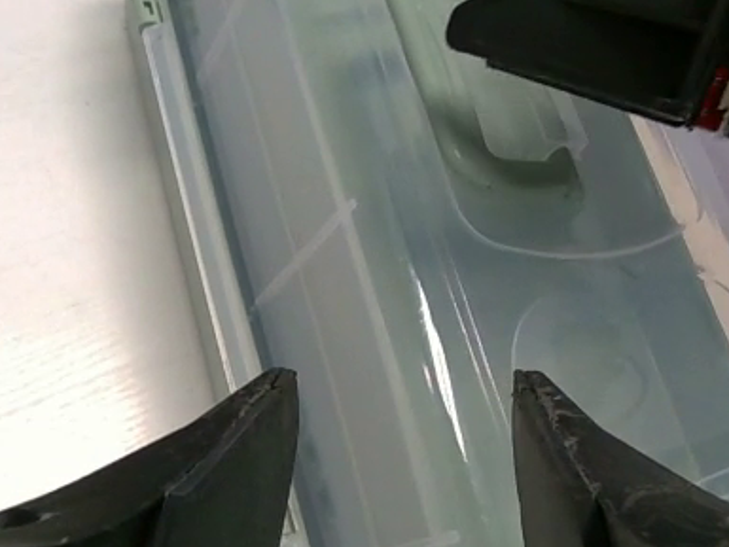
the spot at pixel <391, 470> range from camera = 0.24 meters.
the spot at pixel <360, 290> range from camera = 0.25 meters.
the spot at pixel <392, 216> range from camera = 0.26 meters.
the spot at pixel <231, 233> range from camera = 0.30 meters.
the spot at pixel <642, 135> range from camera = 0.31 meters.
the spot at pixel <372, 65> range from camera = 0.27 meters.
